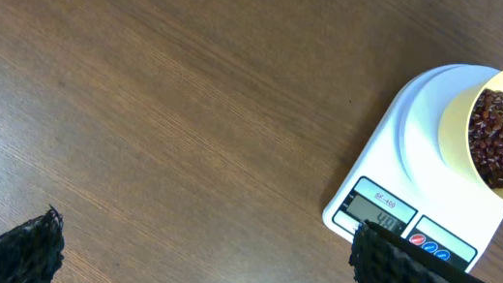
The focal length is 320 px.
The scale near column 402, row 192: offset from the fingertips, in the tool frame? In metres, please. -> 0.187 metres to the right / 0.122 metres down / 0.177 metres forward.
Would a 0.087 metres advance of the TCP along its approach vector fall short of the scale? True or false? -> True.
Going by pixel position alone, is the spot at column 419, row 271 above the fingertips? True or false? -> False.
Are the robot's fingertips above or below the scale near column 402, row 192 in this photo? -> Below.
